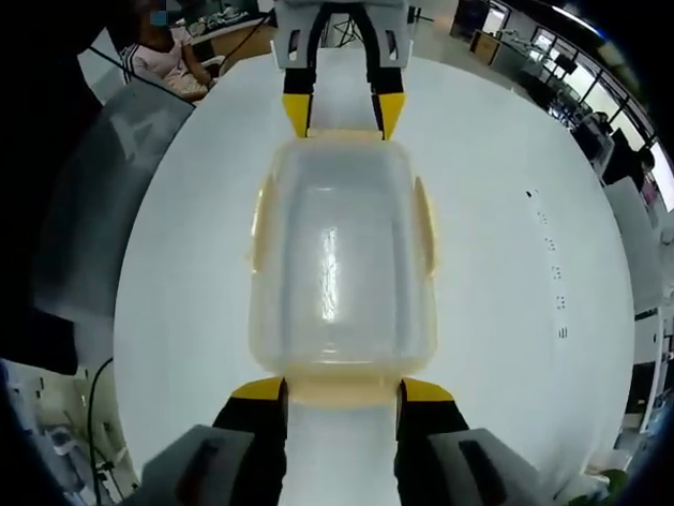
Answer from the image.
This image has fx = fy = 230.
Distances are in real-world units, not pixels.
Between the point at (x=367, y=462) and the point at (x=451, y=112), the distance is 51 centimeters.
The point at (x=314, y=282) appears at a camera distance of 18 centimeters.
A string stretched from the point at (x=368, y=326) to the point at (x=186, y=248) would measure 21 centimeters.
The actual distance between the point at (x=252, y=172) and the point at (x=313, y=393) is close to 24 centimeters.
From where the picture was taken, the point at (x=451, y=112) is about 31 centimeters away.
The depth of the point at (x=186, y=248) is 21 centimeters.
